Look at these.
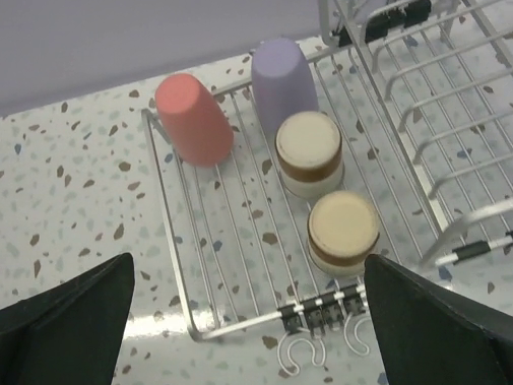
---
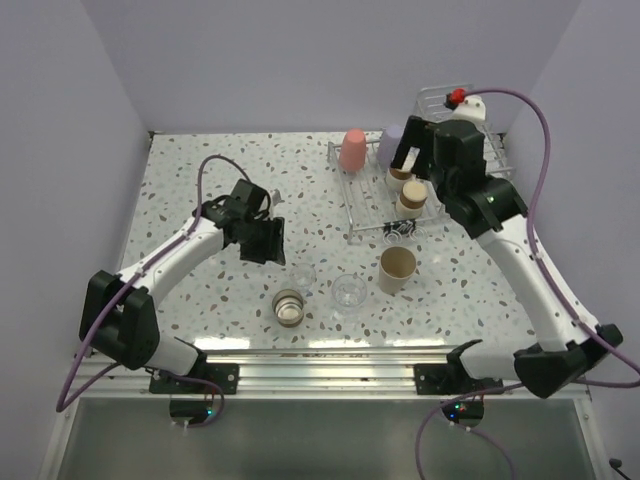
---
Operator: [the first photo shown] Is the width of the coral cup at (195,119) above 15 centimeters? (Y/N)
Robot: N
